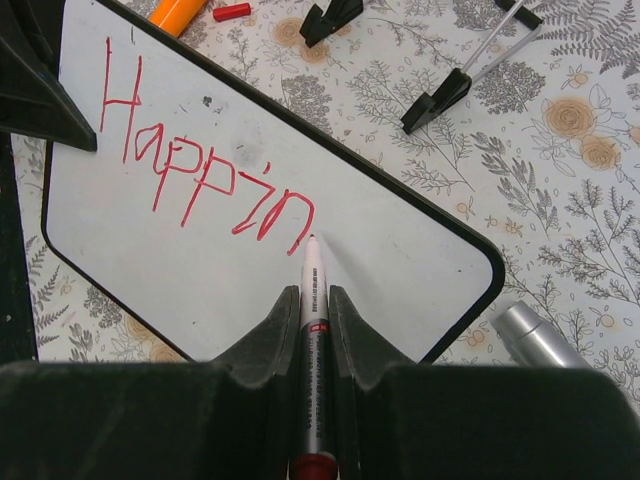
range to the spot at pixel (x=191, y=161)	0.24 m
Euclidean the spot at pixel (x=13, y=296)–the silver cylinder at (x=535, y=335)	0.46 m
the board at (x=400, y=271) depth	0.21 m
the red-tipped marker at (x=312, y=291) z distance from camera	0.14 m
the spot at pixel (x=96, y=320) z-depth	0.35 m
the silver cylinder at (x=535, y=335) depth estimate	0.27 m
